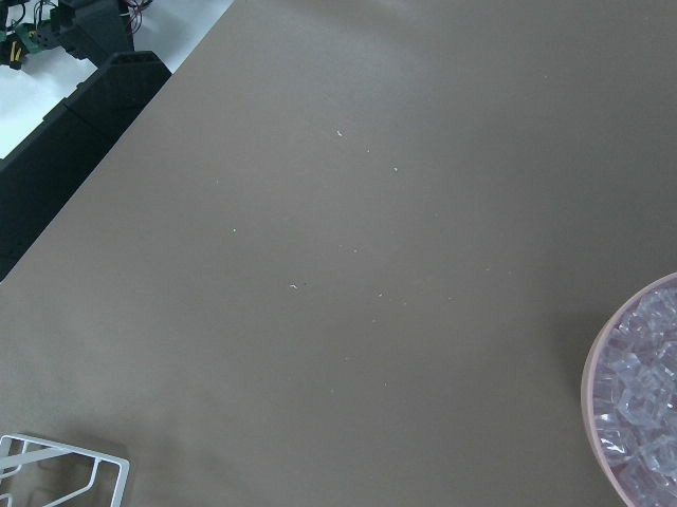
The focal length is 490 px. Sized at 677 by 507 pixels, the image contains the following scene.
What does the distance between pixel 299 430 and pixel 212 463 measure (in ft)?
0.285

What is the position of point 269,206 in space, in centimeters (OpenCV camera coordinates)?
(-7.1, -5.1, 50.1)

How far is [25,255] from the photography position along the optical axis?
20.70 inches

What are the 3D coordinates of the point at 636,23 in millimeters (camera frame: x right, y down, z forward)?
(299, -235, 492)

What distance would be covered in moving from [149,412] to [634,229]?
48.2 cm

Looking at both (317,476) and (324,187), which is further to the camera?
(324,187)

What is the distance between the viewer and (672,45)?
482 millimetres

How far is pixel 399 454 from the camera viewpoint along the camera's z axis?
43.1 cm

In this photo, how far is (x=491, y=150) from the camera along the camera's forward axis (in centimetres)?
48.2

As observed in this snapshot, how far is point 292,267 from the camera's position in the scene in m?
0.483

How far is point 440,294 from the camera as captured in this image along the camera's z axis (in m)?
0.457

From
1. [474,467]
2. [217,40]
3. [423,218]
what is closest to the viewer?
[474,467]

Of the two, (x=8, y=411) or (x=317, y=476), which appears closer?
(x=317, y=476)

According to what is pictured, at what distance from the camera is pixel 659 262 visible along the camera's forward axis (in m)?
0.437

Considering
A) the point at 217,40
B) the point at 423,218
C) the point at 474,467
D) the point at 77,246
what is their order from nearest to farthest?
the point at 474,467 < the point at 423,218 < the point at 77,246 < the point at 217,40

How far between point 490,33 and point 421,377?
0.358 m

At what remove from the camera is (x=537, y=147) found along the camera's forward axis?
477 mm

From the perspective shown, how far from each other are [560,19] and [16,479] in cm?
70.9

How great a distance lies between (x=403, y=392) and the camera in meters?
0.442

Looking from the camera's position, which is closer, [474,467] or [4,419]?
[474,467]

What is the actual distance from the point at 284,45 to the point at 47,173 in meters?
0.295

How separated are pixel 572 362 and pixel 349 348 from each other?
7.73 inches

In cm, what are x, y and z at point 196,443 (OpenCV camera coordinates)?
(-13.3, 17.4, 45.7)
